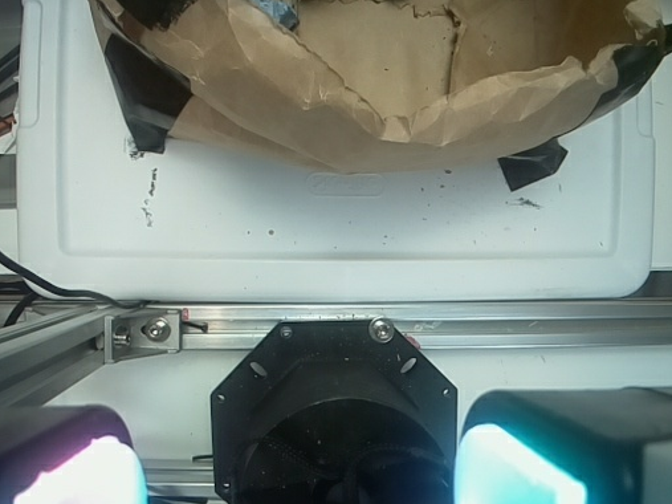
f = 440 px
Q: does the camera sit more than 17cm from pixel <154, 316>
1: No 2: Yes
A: 2
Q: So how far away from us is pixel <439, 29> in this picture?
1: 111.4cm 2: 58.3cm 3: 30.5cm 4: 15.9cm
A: 3
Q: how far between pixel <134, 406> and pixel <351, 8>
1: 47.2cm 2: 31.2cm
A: 2
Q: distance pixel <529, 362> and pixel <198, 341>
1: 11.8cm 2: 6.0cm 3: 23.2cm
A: 3
